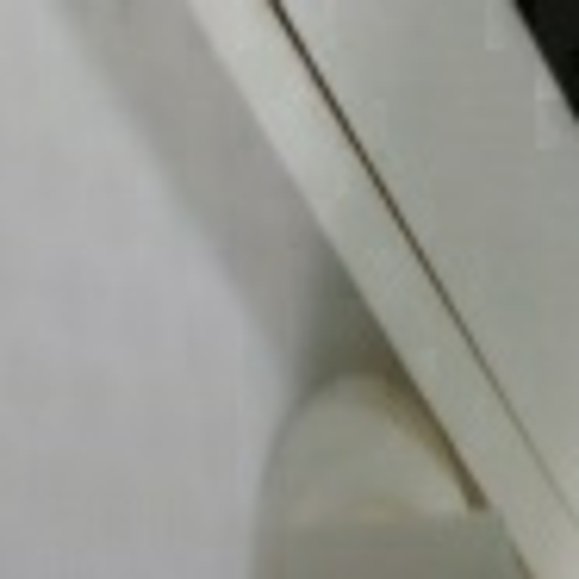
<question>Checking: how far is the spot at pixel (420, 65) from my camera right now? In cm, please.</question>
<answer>12.0 cm</answer>
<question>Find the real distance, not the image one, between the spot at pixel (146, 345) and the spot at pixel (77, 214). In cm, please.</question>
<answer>1.5 cm</answer>
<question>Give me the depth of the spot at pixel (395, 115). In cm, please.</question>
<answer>12.1 cm</answer>
